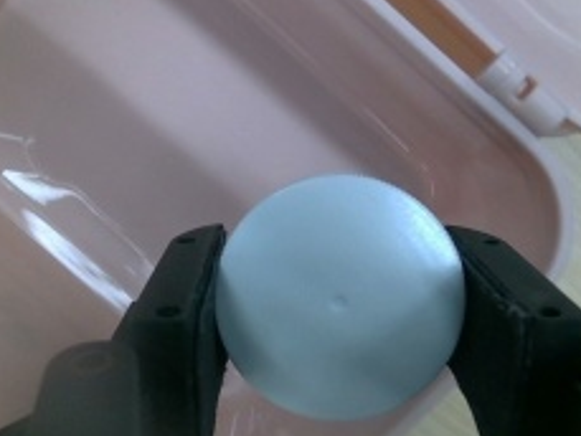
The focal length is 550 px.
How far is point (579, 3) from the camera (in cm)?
14.4
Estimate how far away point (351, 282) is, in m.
0.084
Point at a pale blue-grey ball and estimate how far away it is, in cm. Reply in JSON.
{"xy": [338, 313], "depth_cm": 8.4}
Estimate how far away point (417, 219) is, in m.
0.087
